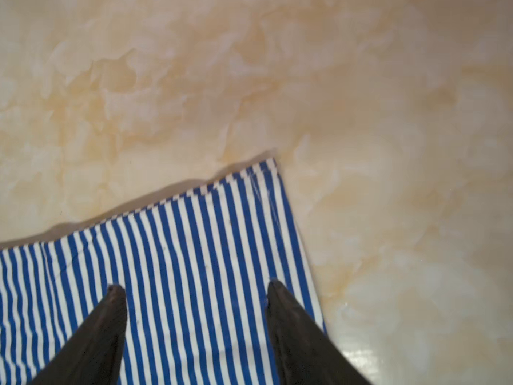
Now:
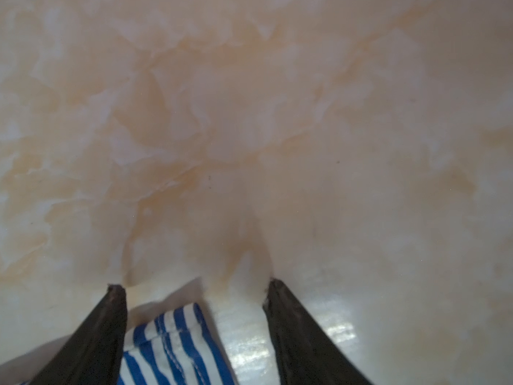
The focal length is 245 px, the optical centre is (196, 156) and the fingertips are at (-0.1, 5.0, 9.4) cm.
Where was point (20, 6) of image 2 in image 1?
out of view
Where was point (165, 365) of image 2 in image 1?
[250, 193]
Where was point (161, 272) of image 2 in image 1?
[250, 142]
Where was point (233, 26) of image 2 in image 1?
out of view
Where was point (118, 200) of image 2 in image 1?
[229, 97]
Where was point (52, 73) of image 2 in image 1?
[199, 20]
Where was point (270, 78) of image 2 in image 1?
[330, 29]
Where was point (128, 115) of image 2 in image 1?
[242, 46]
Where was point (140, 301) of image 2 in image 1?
[235, 160]
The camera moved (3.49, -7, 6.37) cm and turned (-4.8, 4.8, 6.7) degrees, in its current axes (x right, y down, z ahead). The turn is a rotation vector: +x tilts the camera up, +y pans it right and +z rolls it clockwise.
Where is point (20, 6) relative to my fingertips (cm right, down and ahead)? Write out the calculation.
Same point in image 1: out of view, so can't triangulate
Estimated depth ~ 9.8 cm
Right of the camera ~ -7.0 cm
Down from the camera ~ -5.6 cm
From the fingertips = (right, down, depth) - fingertips = (-7.0, -5.6, 9.8) - (-0.1, 5.0, 9.4) = (-6.9, -10.6, 0.4) cm
Between the fingers? no
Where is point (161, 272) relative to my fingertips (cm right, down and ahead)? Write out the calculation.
Same point in image 1: (250, 142)
Lens distortion: small
Without the rotation = (250, 142) rotated by (4.8, -4.8, -6.7) degrees = (226, 117)
Shift in y = 117 - 272 = -155 px
Pixels from centre = 117 - 156 = -39 px
Depth = (focal length * move down - pixels from centre * move ahead) / shift = (245 * (-7) - (-39) * 6.37) / (-155) = (-1715 - (-248.43)) / (-155) = -1466.57 / (-155) = 9.5 cm
Right of the camera ~ -1.4 cm
Down from the camera ~ 4.2 cm
From the fingertips = (right, down, depth) - fingertips = (-1.4, 4.2, 9.5) - (-0.1, 5.0, 9.4) = (-1.3, -0.8, 0.1) cm
Between the fingers? yes
